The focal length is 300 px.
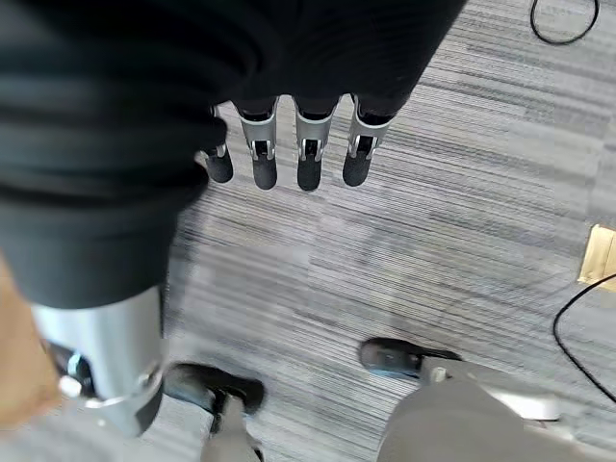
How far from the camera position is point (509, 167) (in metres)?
0.54

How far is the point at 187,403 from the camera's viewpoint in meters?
0.58

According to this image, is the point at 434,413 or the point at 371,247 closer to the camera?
the point at 434,413

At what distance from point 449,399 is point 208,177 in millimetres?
267

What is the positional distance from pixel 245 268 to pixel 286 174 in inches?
7.86

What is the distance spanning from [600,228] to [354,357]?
1.591 ft

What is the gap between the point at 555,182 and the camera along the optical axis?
0.53m

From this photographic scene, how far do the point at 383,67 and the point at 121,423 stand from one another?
0.368ft

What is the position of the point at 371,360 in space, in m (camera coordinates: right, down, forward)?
(0.138, 0.204, 0.540)

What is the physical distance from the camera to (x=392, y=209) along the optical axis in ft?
1.84

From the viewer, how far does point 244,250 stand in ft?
1.94

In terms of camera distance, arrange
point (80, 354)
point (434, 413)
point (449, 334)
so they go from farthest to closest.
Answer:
point (449, 334) → point (434, 413) → point (80, 354)

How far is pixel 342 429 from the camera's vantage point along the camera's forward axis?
0.54m

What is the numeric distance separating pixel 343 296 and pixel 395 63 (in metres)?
0.51

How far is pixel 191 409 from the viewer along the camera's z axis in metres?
0.57

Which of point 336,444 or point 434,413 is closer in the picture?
point 434,413

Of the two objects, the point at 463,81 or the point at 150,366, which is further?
the point at 463,81

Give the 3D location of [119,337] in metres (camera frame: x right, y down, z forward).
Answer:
(-0.035, 0.018, 0.061)

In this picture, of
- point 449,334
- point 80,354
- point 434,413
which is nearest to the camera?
point 80,354

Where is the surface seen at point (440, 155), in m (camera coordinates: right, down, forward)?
(0.268, -0.165, 0.556)

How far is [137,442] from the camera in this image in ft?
1.91

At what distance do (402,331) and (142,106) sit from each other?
0.57 meters

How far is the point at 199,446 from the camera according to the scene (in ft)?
1.86
